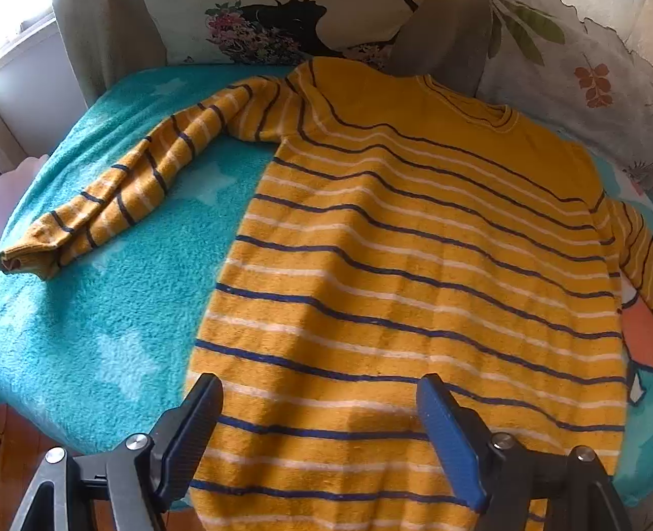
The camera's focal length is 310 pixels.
camera-to-point (504, 185) distance = 28.1 cm
point (504, 185) distance from point (181, 283) = 31.6 cm
real distance point (228, 472) to point (516, 426) = 17.8 cm
nearer of point (143, 188) and point (467, 428) = point (467, 428)
proximity winner point (181, 283) vs point (516, 426) = point (516, 426)
point (264, 438) range from camera = 15.5 cm
point (228, 472) camera distance = 13.8 cm
